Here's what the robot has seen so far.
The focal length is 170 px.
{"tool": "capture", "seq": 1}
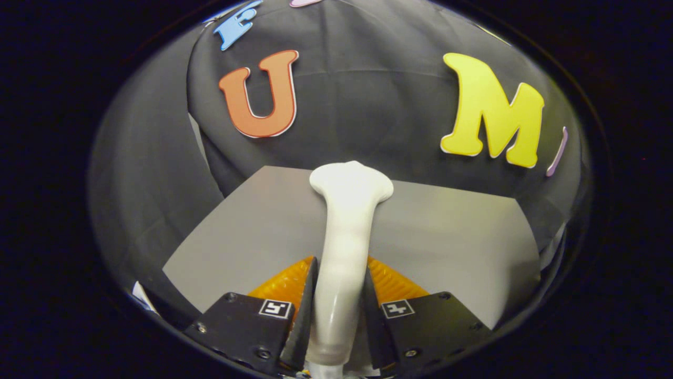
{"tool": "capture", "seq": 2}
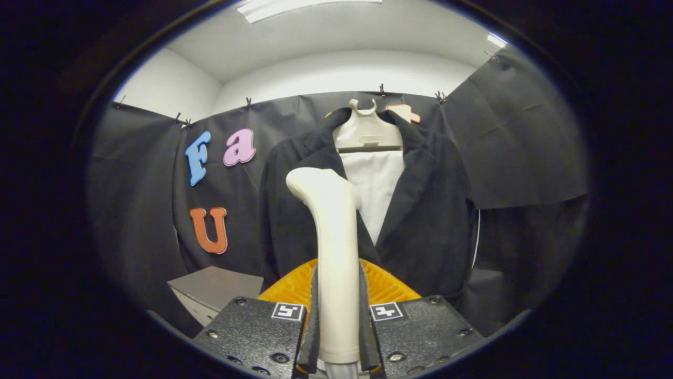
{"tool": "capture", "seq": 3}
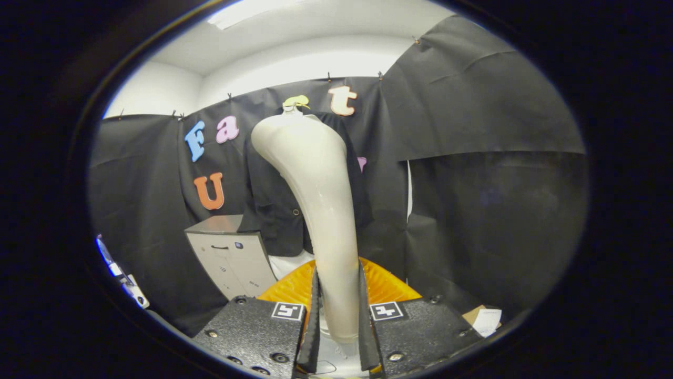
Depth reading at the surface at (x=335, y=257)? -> Maybe 11.5cm.
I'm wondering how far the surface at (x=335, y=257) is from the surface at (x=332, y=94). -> ~123.4cm
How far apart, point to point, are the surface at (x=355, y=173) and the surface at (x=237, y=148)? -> About 86.8cm apart.
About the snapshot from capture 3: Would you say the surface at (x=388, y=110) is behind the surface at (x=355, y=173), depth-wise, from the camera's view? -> Yep
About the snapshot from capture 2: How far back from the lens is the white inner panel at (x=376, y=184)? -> I'd say 26.9cm.
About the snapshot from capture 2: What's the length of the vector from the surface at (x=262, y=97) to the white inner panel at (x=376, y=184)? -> Somewhere around 107.9cm.
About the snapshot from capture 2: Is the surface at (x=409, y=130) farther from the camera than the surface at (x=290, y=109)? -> Nope
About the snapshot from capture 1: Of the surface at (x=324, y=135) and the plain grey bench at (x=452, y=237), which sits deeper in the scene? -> The more distant is the surface at (x=324, y=135).
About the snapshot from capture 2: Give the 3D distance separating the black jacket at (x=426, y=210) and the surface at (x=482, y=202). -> Best guess: 60.6cm.
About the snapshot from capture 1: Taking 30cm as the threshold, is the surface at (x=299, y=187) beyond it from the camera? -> Nope
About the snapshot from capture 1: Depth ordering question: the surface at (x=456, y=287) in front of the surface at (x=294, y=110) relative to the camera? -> Yep
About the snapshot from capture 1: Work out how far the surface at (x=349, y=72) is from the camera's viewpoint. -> I'd estimate 26.7cm.
